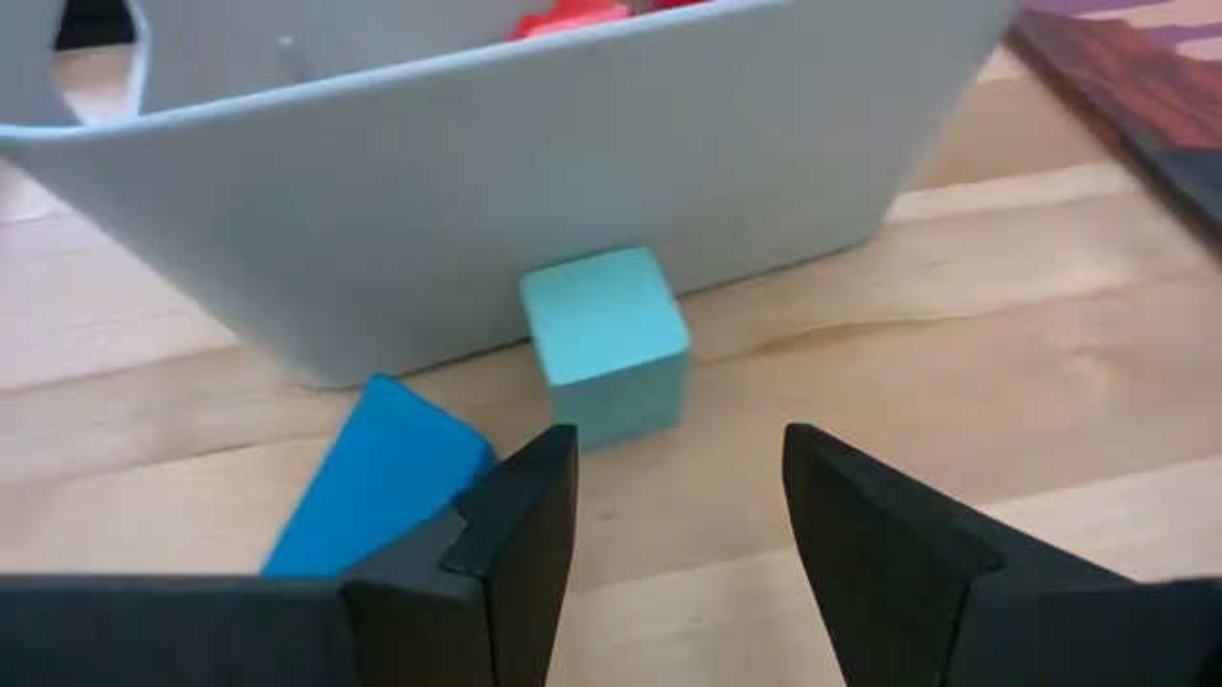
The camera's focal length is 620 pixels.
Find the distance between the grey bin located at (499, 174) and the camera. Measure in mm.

approximately 112 millimetres

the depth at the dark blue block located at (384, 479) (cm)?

approximately 12.5 centimetres

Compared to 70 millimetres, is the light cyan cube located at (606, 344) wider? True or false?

false

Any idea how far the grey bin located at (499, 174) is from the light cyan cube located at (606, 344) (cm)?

approximately 4.2 centimetres

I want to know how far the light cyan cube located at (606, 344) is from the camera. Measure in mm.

approximately 134 millimetres

